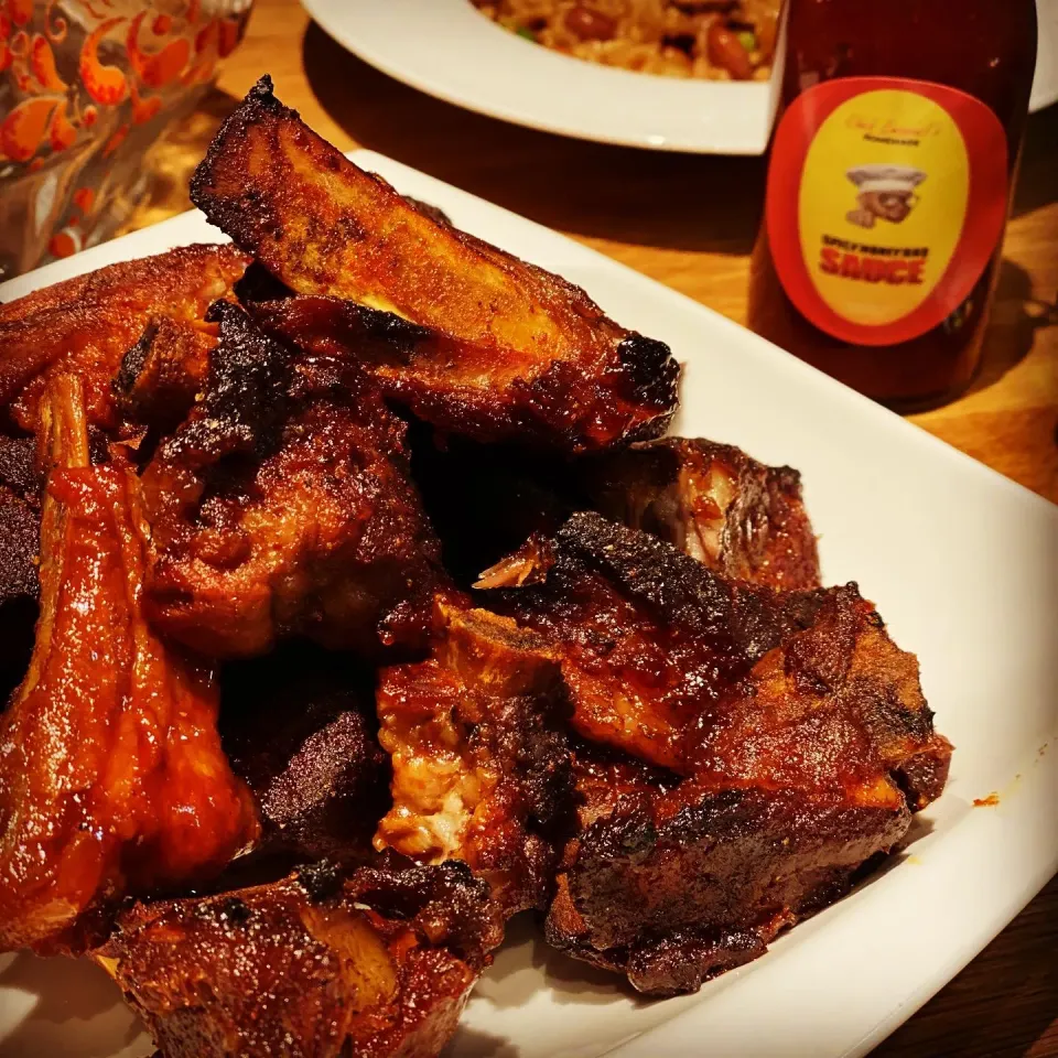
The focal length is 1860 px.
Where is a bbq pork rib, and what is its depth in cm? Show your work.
Position in the image: (425, 295)
Opposite edges: (204, 160), (657, 434)
Span in the image = √((657 − 204)² + (434 − 160)²) = 529 px
True span ≈ 9.0 cm
Distance from the camera = focal length × true span ÷ span in the image = 1860 × 9.0 ÷ 529 = 31.6 cm
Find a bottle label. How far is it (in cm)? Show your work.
Position in the image: (884, 205)
Opposite edges: (851, 342), (915, 82)
Span in the image = √((915 − 851)² + (342 − 82)²) = 268 px
True span ≈ 5.9 cm
Distance from the camera = focal length × true span ÷ span in the image = 1860 × 5.9 ÷ 268 = 40.9 cm
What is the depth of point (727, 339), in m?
0.398
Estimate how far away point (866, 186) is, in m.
0.403
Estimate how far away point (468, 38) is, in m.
0.547
